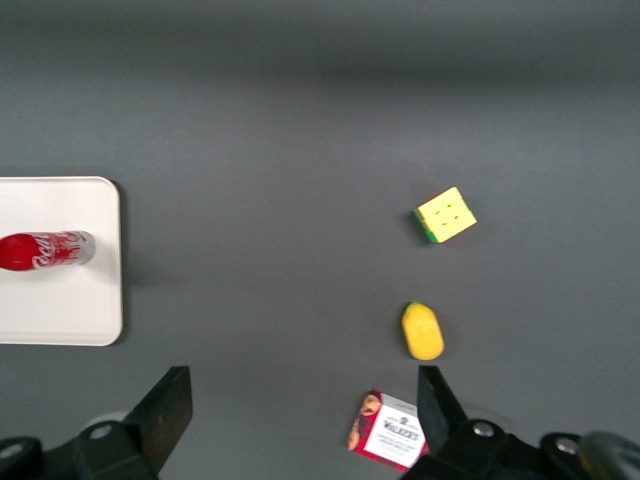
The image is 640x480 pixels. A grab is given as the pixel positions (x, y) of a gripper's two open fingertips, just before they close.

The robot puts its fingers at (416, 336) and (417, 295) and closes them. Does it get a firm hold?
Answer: No

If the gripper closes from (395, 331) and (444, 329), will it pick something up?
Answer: Yes

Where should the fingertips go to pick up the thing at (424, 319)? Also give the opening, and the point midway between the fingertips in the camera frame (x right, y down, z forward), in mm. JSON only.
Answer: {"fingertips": [[397, 335], [442, 323]], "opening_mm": 68, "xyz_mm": [141, 132, 569]}

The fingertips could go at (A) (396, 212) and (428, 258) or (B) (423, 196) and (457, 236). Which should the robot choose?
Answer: B

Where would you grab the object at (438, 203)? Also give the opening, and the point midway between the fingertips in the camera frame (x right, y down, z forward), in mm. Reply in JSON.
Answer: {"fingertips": [[424, 193], [456, 239]], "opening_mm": 82, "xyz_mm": [168, -35, 556]}

